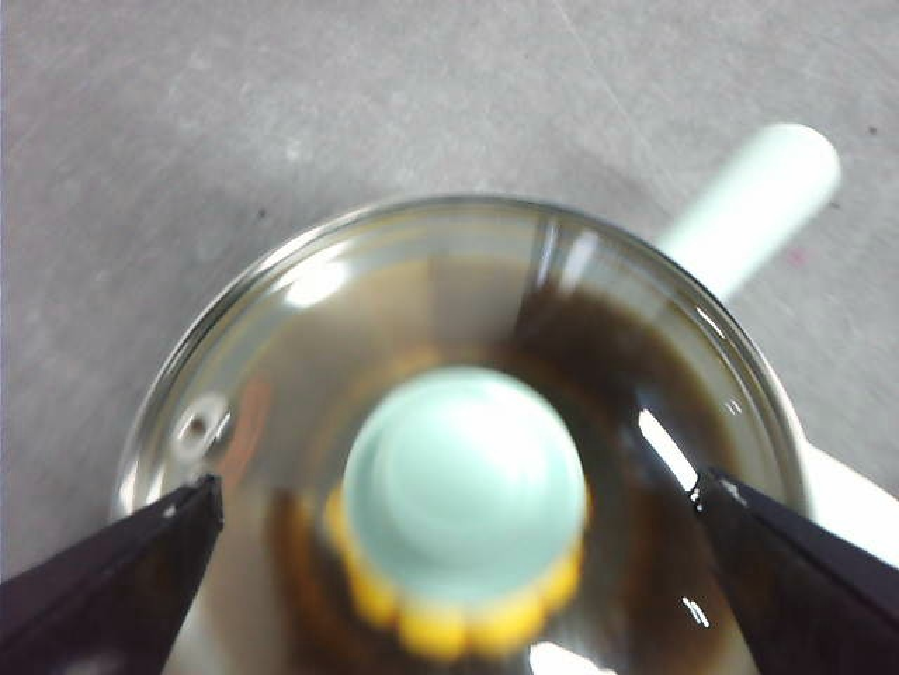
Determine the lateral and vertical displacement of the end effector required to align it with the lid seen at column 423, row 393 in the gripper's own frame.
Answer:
1 centimeter to the left; 2 centimeters up
